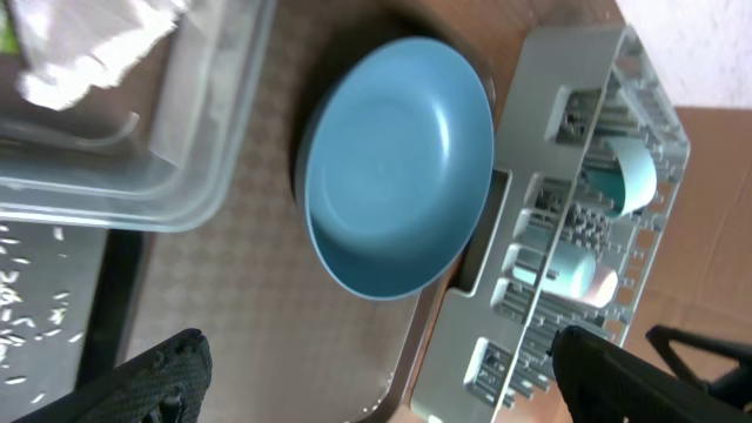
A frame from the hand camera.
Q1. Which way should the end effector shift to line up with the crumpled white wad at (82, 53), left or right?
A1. left

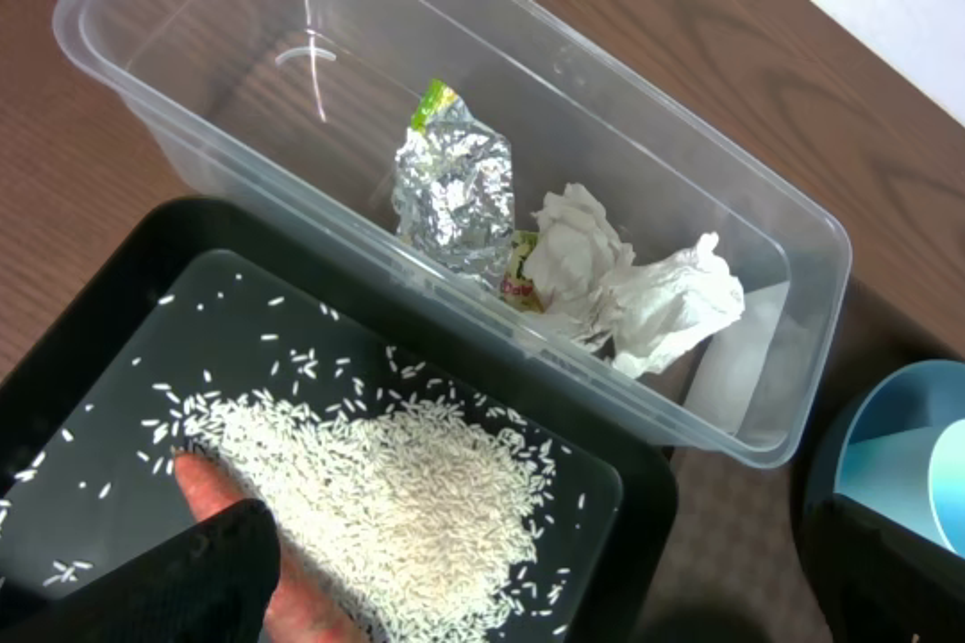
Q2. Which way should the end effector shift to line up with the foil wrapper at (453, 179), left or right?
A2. left

